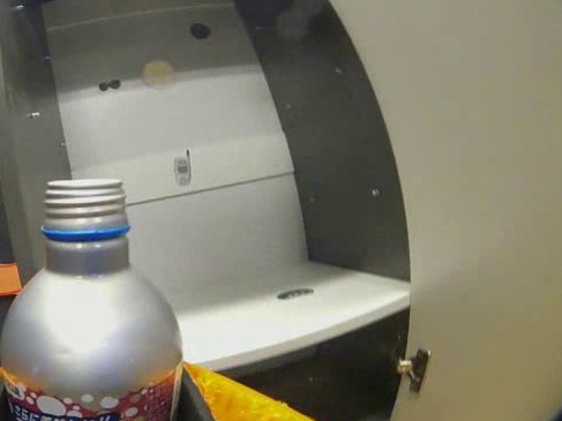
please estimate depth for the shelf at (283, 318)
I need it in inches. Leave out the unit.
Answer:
14.2
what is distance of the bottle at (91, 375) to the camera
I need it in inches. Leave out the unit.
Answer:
3.1
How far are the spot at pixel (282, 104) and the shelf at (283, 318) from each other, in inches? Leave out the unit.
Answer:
14.7
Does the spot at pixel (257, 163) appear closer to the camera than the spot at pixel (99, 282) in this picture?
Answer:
No
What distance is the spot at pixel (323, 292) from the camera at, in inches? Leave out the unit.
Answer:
16.9
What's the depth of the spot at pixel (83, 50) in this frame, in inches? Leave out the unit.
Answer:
19.1
